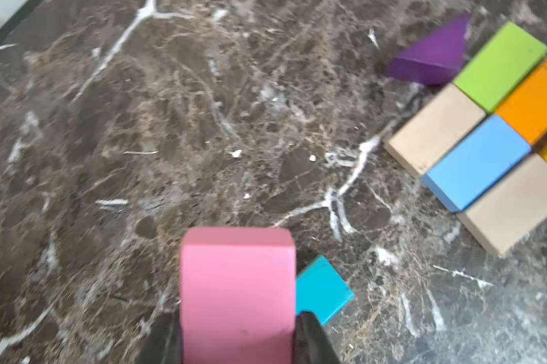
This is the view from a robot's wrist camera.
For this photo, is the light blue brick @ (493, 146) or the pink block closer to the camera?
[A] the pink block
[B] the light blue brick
[A]

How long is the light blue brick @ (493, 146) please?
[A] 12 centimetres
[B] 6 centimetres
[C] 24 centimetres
[B]

